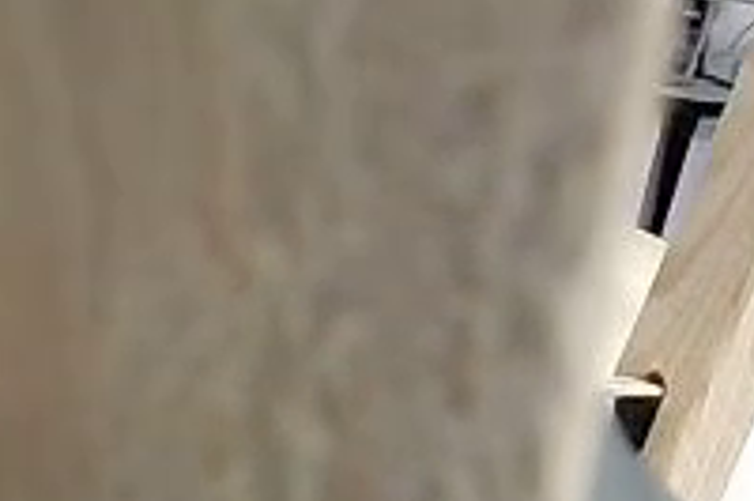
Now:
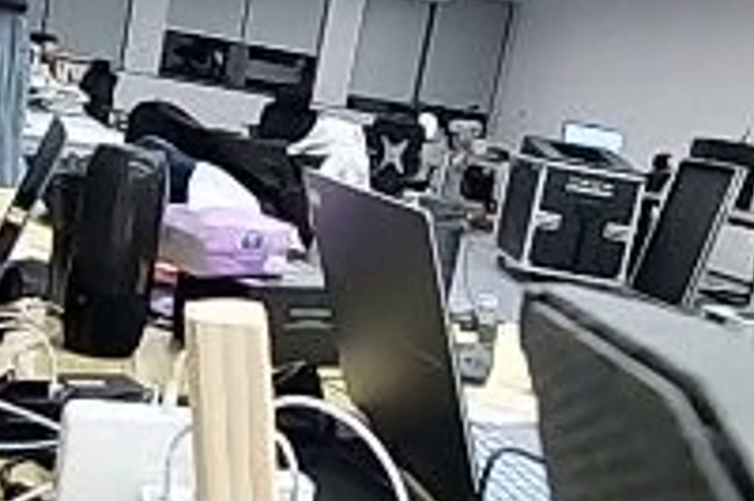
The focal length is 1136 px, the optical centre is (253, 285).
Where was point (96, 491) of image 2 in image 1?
out of view
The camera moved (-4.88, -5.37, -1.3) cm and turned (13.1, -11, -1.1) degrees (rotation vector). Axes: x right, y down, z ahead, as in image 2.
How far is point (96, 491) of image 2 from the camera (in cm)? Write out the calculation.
Same point in image 1: out of view, so can't triangulate
Depth: about 60.0 cm
